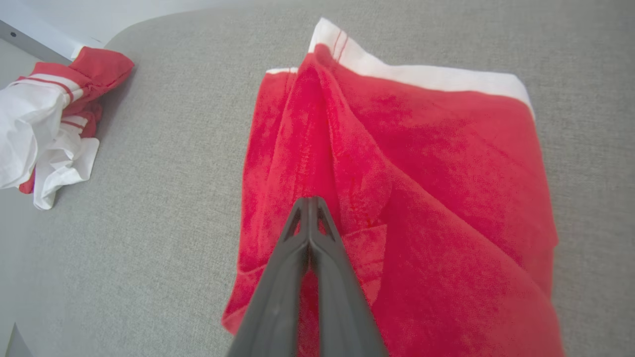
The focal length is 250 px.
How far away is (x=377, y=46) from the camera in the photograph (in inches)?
7.96

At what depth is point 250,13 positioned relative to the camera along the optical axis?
0.904ft

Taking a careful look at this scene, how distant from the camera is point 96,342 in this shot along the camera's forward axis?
0.214 metres

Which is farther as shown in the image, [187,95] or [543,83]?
[187,95]

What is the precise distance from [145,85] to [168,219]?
0.613 ft

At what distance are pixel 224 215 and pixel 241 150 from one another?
0.183 feet

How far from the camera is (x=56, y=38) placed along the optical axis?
712 millimetres

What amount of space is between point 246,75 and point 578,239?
271mm

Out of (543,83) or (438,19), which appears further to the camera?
(438,19)

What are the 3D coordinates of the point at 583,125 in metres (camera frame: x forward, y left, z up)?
(0.137, -0.160, 0.032)

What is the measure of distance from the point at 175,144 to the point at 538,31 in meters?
0.315

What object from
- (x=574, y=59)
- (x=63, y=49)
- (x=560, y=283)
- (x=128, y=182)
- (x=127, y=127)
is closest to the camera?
(x=560, y=283)

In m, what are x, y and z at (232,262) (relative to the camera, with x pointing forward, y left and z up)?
(0.177, 0.061, -0.061)

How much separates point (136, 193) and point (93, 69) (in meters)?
0.160

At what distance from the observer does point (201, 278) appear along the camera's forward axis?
0.600ft

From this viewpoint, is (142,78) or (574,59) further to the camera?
(142,78)

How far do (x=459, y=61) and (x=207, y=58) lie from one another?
249 mm

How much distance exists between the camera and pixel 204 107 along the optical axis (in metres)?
0.238

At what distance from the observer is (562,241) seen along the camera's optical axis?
12.3 centimetres

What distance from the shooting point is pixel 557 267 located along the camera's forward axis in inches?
4.75

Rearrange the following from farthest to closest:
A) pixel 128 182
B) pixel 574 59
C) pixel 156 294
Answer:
pixel 128 182
pixel 156 294
pixel 574 59

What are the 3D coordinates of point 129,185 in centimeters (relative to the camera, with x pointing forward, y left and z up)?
(24.0, 18.8, -0.7)

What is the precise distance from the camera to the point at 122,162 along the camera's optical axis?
0.254 m
